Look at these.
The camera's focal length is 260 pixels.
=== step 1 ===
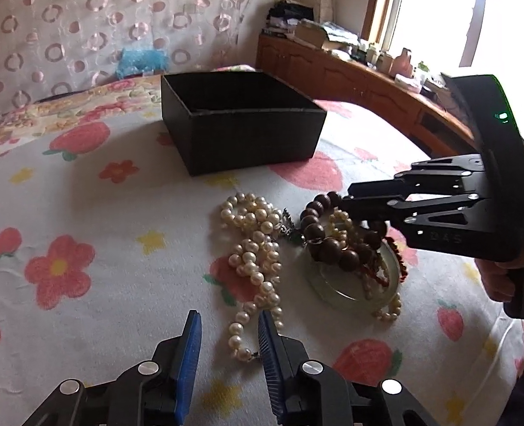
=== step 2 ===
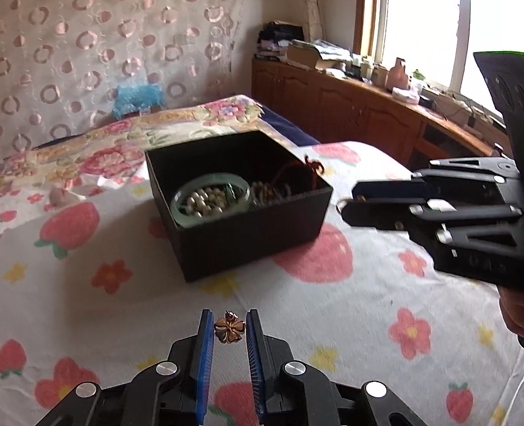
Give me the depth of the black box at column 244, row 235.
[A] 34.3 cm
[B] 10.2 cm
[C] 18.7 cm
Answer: [C] 18.7 cm
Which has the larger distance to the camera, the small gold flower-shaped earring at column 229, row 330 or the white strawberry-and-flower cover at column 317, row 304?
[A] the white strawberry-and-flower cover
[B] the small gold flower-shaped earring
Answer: [A] the white strawberry-and-flower cover
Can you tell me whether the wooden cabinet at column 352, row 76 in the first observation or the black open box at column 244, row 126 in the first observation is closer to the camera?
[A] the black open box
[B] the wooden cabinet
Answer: [A] the black open box
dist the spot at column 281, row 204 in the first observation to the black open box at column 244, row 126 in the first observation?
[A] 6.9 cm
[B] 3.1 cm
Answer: [A] 6.9 cm
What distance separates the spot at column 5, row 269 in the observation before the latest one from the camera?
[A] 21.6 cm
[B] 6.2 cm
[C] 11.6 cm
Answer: [C] 11.6 cm
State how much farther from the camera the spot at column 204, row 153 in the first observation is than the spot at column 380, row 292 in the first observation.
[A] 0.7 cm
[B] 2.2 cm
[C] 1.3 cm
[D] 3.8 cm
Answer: [D] 3.8 cm
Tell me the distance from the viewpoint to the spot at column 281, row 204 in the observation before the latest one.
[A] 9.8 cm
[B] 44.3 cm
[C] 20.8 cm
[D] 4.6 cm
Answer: [C] 20.8 cm
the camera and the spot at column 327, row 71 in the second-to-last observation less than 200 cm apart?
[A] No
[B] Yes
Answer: [B] Yes
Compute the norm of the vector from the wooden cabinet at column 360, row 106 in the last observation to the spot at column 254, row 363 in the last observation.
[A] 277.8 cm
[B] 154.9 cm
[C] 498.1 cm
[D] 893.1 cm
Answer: [B] 154.9 cm
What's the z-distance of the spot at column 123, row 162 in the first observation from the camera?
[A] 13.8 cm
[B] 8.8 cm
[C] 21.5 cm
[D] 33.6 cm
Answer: [C] 21.5 cm
